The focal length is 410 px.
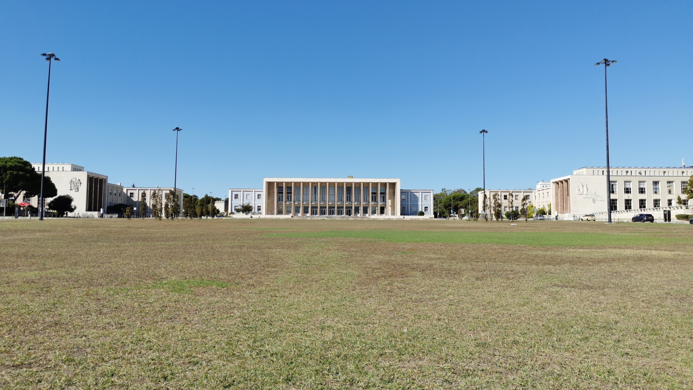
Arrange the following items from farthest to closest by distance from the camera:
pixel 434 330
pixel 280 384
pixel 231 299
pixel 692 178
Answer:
pixel 692 178 > pixel 231 299 > pixel 434 330 > pixel 280 384

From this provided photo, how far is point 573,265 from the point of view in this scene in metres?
10.7

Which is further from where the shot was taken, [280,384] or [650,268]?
[650,268]

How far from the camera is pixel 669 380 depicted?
338cm

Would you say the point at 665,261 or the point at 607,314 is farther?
the point at 665,261

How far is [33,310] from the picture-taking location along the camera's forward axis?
5.51 meters

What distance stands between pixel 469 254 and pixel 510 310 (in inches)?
314

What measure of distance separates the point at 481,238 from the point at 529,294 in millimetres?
16255

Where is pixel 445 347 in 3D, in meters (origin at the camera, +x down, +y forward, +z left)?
(1.55, 4.18, -1.00)

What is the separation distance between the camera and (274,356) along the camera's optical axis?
12.8ft

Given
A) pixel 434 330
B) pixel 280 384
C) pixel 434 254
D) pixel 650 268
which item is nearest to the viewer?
pixel 280 384

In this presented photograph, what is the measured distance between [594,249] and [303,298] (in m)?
13.5

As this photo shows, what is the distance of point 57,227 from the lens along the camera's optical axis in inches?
1265

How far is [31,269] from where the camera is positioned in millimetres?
9227

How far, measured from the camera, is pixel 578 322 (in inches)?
203

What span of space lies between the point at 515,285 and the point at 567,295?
1086mm

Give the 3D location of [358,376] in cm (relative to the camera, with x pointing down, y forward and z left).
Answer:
(154, 348, -10)

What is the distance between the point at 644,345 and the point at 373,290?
3942 millimetres

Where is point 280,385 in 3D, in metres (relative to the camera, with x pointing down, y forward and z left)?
(1.54, 3.31, 0.53)

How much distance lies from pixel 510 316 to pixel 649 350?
158cm

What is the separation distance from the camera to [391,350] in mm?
4086

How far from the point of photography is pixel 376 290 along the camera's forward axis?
727cm

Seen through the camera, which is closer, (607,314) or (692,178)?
(607,314)
